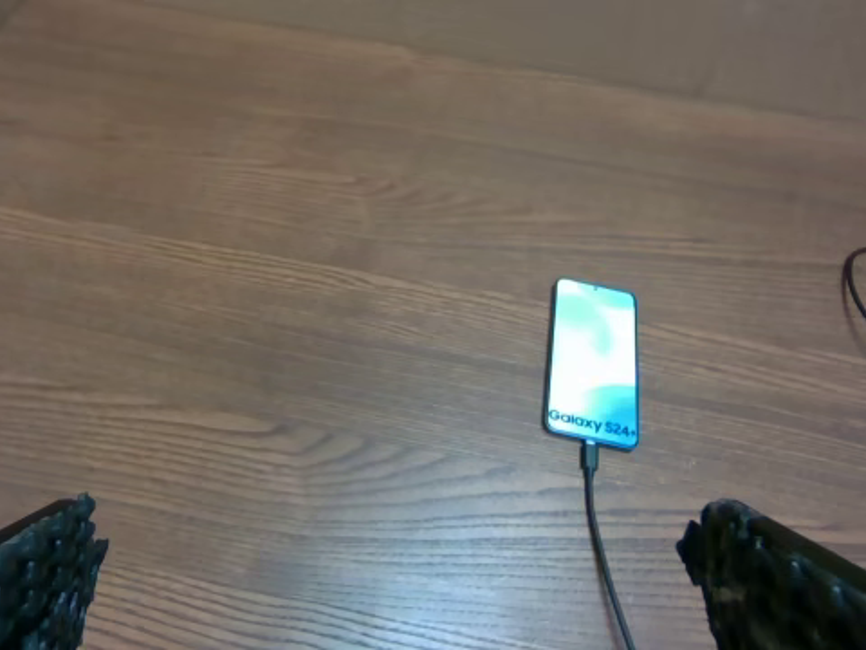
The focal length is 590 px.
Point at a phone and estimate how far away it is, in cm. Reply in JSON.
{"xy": [594, 367], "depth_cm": 49.6}
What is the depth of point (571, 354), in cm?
50.1
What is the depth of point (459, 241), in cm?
57.2
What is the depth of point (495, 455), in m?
0.454
